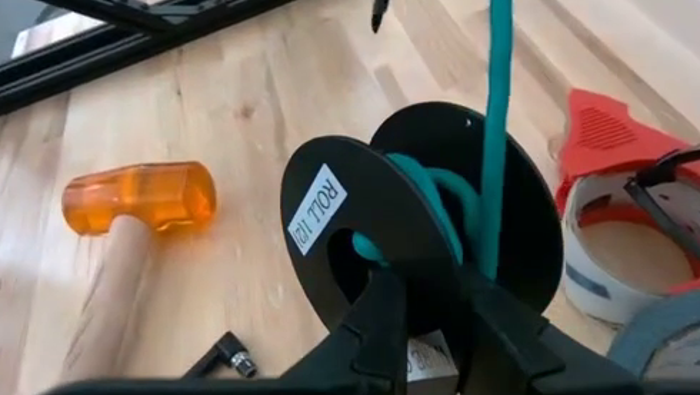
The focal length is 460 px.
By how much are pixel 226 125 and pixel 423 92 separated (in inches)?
6.34

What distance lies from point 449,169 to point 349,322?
0.173ft

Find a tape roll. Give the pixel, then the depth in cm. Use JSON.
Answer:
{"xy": [647, 266], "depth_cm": 22.4}

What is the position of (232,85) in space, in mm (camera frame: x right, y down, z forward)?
(-102, -98, 413)

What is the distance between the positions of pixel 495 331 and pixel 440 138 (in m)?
0.056

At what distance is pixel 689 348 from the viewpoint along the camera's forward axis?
0.145m

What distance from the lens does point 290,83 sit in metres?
0.392

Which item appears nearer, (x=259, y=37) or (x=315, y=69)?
(x=315, y=69)

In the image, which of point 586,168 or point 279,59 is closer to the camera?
point 586,168

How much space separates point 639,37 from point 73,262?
438mm

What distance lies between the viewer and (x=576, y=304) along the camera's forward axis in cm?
23.0

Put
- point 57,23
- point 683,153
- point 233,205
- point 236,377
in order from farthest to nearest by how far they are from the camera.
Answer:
point 57,23
point 233,205
point 236,377
point 683,153

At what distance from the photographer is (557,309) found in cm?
23.3

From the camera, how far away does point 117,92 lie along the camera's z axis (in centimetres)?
45.4

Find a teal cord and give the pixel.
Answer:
(500,86)

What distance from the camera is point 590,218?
240 millimetres

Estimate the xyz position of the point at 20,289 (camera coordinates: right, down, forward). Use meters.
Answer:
(-0.237, 0.067, 0.345)

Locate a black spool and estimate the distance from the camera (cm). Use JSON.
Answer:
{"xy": [420, 249], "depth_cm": 9.0}

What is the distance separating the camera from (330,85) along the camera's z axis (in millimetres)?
379

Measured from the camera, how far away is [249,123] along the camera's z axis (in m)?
0.378
